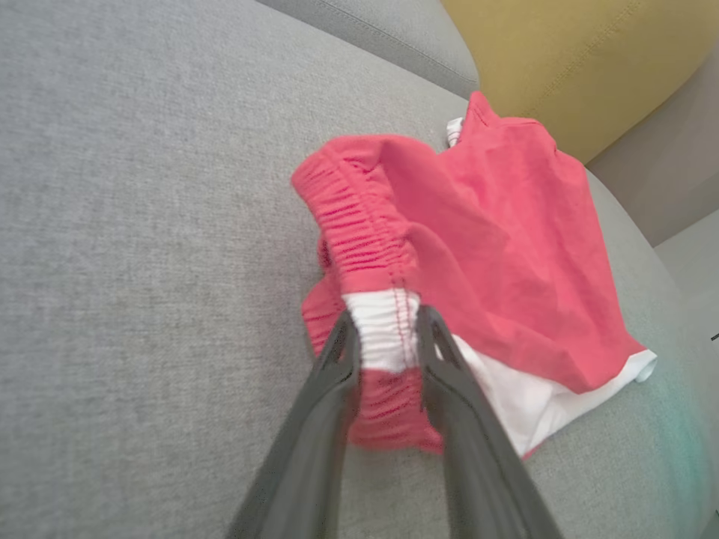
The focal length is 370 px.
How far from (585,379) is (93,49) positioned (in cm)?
26.9

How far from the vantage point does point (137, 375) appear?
4.20 inches

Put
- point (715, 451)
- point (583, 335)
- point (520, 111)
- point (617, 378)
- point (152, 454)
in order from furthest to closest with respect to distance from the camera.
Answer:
point (520, 111) → point (715, 451) → point (617, 378) → point (583, 335) → point (152, 454)

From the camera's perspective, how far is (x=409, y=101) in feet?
0.99

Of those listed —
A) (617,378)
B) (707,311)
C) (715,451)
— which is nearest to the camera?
(617,378)

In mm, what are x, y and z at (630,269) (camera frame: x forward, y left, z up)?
(373, -295, 1)

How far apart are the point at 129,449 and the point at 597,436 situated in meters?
0.23

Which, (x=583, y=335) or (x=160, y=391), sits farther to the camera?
(x=583, y=335)

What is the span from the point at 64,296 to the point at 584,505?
0.783ft

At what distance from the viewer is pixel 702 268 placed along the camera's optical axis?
32.17 inches

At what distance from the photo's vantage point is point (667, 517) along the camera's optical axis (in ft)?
0.67

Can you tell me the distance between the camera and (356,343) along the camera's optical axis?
0.09m

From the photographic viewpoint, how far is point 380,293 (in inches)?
3.83

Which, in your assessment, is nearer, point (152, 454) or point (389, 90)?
point (152, 454)

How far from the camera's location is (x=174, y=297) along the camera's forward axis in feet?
0.40

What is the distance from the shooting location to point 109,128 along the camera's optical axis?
0.14 metres

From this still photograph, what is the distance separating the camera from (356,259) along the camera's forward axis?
0.334ft

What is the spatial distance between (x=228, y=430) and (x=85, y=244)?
0.07 meters

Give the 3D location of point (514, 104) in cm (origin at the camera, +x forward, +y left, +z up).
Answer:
(66.6, -28.8, 30.7)

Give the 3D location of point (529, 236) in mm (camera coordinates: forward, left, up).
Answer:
(203, -97, 19)

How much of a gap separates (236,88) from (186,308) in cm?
12.7

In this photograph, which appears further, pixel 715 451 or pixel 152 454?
pixel 715 451

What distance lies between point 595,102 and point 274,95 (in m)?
0.68
